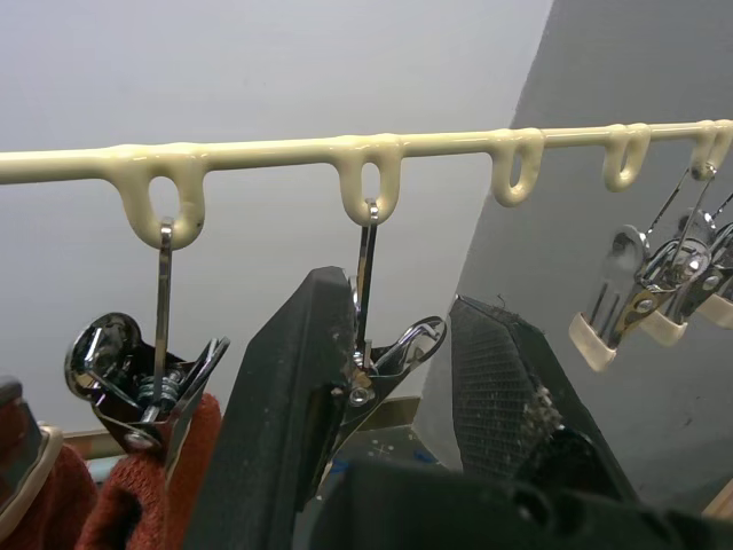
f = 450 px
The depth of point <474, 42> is 66.4 centimetres.
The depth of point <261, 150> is 11.4 centimetres.
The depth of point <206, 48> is 53.8 centimetres.
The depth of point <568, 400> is 6.8 centimetres.
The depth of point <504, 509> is 5.2 centimetres.
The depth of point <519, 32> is 68.2 centimetres.
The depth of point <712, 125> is 15.0 centimetres.
